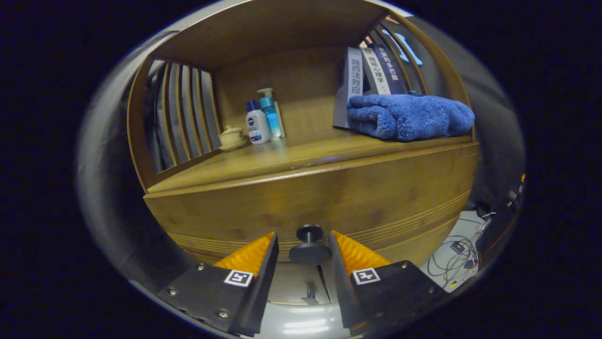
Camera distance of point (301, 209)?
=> approximately 138 millimeters
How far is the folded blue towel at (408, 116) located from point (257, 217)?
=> approximately 186 millimeters
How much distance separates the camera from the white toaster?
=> no white toaster visible
